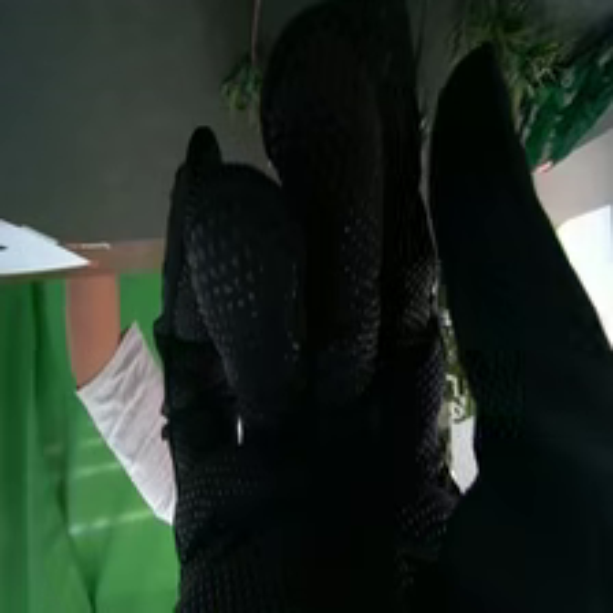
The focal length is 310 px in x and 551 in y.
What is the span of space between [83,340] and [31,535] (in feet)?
3.246

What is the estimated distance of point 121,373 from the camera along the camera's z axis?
59.5cm

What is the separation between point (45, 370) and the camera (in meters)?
1.178

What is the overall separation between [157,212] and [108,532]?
134.3 cm

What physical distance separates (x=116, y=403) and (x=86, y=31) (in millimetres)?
603

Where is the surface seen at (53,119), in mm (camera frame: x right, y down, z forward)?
(-106, -43, 127)

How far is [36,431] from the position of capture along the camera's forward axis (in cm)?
116.7

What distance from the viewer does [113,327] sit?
0.566m

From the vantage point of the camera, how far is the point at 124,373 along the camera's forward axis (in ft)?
1.965

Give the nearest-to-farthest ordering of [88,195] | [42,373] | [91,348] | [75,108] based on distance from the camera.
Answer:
[75,108] < [88,195] < [91,348] < [42,373]

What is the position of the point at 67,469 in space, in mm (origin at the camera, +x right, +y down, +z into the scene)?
(-946, 362, 1195)

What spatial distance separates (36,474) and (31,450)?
0.185 ft

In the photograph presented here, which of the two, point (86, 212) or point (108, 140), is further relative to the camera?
point (86, 212)

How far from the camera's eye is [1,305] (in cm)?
110.5

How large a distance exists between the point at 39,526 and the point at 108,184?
1416 millimetres

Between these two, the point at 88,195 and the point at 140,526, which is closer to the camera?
the point at 88,195

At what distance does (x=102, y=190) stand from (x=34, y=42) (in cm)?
10.0

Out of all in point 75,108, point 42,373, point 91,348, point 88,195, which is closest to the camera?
point 75,108

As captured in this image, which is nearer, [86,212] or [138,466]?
[86,212]

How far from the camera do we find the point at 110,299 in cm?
55.6

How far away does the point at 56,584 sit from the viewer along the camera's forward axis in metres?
1.173

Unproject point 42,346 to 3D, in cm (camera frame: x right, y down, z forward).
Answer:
(-102.7, 9.0, 117.7)

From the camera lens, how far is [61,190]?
18.4 cm
